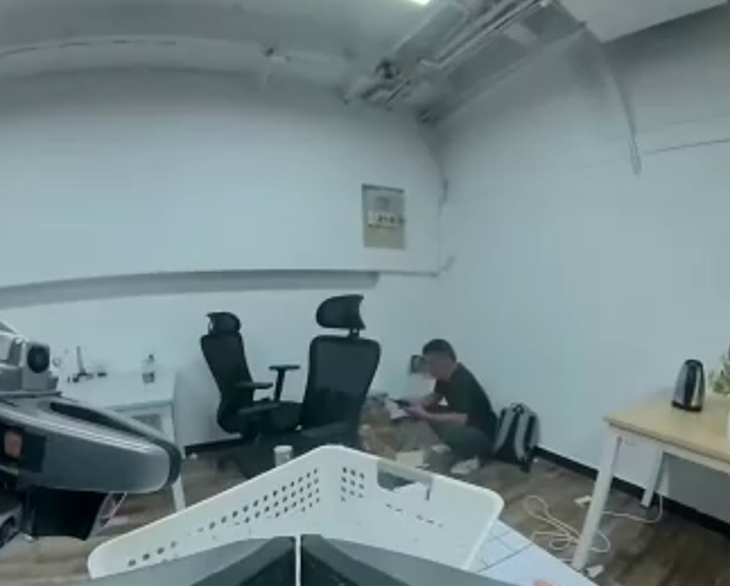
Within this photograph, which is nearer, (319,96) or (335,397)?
(335,397)

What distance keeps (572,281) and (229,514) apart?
2.648 m

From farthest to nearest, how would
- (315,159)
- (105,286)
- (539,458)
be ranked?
(315,159) → (539,458) → (105,286)

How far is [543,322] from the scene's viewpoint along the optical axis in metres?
2.543

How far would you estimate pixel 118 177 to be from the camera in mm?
2119

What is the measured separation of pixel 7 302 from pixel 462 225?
3824 mm

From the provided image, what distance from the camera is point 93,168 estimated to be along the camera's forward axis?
2.029 m

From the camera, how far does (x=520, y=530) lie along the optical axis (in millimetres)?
1520

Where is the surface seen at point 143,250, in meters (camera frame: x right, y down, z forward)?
(-1.573, -0.377, 2.193)

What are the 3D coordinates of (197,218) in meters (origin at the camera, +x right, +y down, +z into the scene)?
(-1.219, -0.602, 2.400)

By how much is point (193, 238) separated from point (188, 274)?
27.6 centimetres

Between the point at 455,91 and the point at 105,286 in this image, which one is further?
the point at 455,91

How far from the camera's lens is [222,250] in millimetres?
2481

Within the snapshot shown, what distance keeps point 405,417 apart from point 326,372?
1.576 m

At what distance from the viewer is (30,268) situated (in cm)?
177.1

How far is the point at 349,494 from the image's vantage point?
1.410 feet

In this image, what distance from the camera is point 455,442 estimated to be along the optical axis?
2157 millimetres

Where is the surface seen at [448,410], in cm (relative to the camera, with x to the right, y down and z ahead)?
(60.9, 80.3, 232.4)

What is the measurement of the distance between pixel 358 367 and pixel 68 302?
2141 mm

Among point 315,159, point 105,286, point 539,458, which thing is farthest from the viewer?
point 315,159

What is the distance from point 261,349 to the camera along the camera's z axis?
2641 millimetres

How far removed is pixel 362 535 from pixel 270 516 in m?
0.147

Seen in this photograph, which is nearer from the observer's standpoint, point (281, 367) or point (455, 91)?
point (281, 367)
